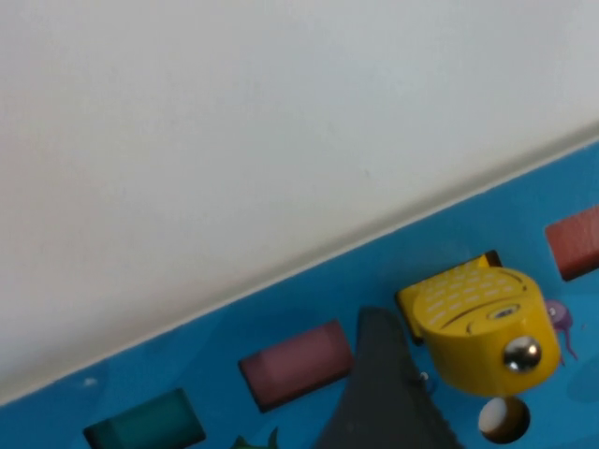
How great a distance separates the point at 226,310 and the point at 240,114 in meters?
0.05

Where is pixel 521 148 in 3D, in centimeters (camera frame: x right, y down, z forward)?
(5.3, -2.0, 13.8)

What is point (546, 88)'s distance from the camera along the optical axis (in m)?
0.14

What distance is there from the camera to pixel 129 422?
0.447 feet

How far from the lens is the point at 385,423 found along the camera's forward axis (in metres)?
0.07

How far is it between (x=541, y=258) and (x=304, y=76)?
70 millimetres

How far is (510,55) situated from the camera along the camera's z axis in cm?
13.5

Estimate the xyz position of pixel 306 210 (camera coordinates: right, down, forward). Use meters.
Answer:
(0.001, -0.005, 0.139)

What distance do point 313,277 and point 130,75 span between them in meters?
0.06

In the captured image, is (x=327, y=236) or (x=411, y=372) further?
(x=327, y=236)

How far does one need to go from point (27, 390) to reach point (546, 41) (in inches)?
5.75

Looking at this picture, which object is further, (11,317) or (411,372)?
(11,317)

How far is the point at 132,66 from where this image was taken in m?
0.13

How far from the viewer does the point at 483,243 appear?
13.3 centimetres

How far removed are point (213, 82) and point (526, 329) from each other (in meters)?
0.09

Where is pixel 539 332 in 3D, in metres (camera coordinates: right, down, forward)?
(0.041, 0.018, 0.100)

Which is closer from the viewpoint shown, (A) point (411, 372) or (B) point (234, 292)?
(A) point (411, 372)

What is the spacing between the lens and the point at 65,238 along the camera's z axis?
0.454 feet

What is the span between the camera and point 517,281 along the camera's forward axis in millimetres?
112

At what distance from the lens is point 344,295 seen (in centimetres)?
13.3
